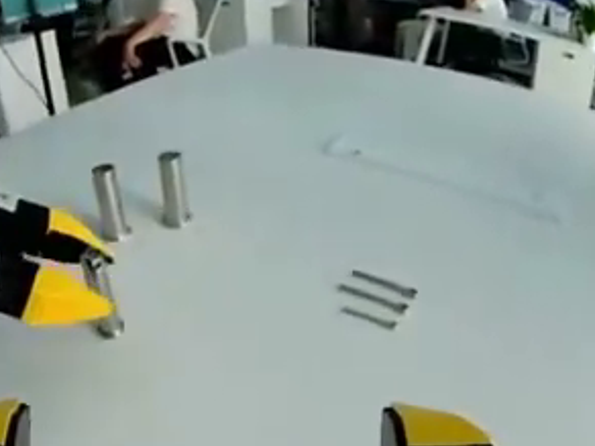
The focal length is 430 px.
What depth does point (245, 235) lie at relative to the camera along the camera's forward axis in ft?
1.177

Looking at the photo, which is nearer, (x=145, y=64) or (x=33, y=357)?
(x=33, y=357)

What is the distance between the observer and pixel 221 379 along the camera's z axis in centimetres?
23.5

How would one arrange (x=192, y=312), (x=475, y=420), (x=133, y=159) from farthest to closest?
(x=133, y=159)
(x=192, y=312)
(x=475, y=420)

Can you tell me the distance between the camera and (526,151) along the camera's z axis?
0.556 m

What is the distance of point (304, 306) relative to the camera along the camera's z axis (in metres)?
0.292

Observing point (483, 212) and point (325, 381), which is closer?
point (325, 381)

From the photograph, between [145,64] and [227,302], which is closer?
[227,302]

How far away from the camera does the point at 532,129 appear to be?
2.122 feet

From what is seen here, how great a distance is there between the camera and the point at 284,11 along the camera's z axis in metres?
3.650

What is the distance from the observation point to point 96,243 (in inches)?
9.41

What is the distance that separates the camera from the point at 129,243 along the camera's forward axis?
338 mm

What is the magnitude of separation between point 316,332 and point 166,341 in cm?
9.6

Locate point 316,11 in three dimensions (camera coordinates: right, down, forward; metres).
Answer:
(0.288, -2.070, 3.925)

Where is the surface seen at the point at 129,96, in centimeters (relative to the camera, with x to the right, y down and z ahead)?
(-28.7, -22.5, 69.1)

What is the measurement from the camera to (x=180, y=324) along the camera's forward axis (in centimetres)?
26.9

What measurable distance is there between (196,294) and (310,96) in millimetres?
488

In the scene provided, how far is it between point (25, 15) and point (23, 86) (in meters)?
0.426

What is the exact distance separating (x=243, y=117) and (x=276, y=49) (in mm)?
532

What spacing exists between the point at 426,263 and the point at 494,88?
27.22 inches

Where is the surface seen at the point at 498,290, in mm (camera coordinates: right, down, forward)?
(162, 52, 315)

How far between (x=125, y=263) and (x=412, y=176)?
0.312 metres

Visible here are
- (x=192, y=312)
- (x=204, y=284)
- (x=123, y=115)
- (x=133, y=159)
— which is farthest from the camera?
(x=123, y=115)
